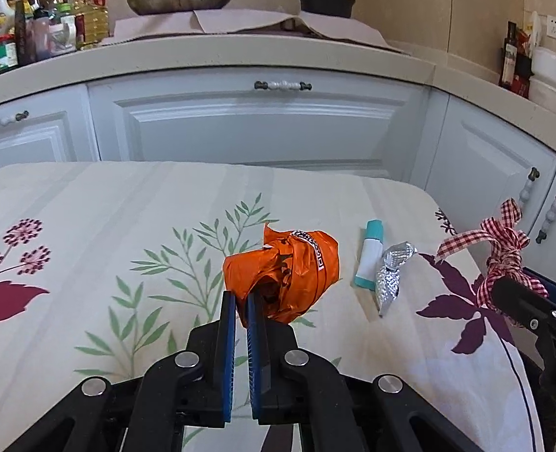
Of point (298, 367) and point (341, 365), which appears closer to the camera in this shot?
point (298, 367)

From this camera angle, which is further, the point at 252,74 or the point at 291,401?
the point at 252,74

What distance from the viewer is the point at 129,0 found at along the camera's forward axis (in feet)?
1.812

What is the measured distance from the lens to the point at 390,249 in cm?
26.8

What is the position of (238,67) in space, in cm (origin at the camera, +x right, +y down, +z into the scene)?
(-6.8, -30.4, 51.7)

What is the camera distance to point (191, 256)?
0.834 ft

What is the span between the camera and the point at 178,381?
0.212ft

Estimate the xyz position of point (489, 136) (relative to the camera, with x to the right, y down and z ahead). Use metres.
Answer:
(0.472, -0.192, 0.520)

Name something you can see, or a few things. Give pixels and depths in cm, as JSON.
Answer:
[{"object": "silver foil wrapper", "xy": [394, 272], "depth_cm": 23.9}, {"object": "floral tablecloth", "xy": [65, 249], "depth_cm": 24.0}, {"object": "crumpled orange wrapper", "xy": [286, 275], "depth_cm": 11.0}, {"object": "teal-capped white tube", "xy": [368, 252], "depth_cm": 26.7}]

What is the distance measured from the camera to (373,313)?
22.0 centimetres

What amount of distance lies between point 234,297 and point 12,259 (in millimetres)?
275

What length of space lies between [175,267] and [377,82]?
1.992 ft

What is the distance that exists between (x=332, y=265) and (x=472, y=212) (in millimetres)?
650

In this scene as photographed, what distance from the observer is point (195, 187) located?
1.151 feet

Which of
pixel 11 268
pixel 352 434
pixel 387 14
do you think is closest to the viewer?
pixel 352 434

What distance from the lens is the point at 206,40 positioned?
0.460 meters

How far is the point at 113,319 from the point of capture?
189mm

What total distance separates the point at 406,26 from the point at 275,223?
3.106ft
